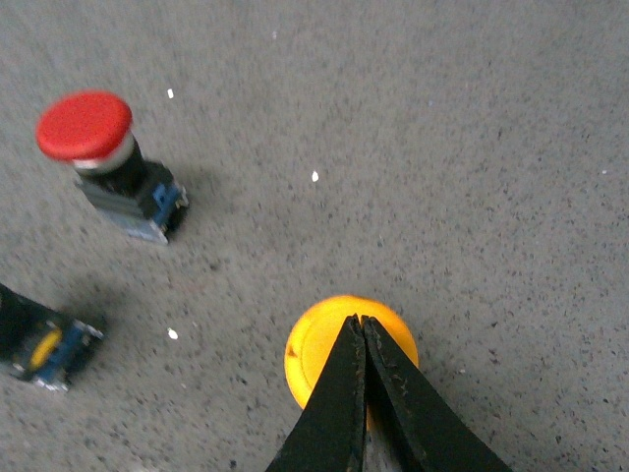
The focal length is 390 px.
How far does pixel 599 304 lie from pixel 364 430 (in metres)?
0.189

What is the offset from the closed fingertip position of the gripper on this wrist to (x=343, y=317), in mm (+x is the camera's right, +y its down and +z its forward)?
(0, -1, 10)

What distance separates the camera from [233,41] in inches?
11.79

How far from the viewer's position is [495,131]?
0.836 feet

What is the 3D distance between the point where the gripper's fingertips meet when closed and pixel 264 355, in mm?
97

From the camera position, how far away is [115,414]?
0.172 metres

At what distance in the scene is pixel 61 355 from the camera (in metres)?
0.159

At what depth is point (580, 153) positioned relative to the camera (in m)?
0.245

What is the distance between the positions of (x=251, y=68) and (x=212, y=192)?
0.112 meters

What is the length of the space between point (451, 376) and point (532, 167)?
0.464 ft

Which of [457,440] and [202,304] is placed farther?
[202,304]

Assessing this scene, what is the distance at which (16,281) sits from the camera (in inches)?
7.93

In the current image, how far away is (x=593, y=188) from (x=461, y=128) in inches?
3.37

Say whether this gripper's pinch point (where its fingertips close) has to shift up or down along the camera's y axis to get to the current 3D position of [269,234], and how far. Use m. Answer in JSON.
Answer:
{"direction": "up", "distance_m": 0.026}

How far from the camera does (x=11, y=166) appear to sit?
23.7cm

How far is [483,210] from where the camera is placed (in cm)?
22.5

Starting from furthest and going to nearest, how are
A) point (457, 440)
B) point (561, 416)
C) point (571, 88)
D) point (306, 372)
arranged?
1. point (571, 88)
2. point (561, 416)
3. point (306, 372)
4. point (457, 440)

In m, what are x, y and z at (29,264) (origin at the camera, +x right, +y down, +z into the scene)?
(-0.152, 0.012, 0.206)

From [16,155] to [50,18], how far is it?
14.4cm

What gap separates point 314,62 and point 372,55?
4.4 cm

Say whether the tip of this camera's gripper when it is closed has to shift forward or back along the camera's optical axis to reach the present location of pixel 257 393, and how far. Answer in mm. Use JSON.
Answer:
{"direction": "forward", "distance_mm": 77}

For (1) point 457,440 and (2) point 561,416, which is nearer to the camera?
(1) point 457,440

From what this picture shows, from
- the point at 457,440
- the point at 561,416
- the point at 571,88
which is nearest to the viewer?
the point at 457,440

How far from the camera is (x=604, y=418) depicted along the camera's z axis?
0.173 meters

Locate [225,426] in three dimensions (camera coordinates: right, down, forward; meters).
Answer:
(-0.039, 0.082, 0.172)

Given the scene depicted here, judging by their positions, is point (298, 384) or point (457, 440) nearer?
point (457, 440)

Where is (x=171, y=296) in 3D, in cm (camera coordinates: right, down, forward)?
(-7.3, 2.9, 20.0)
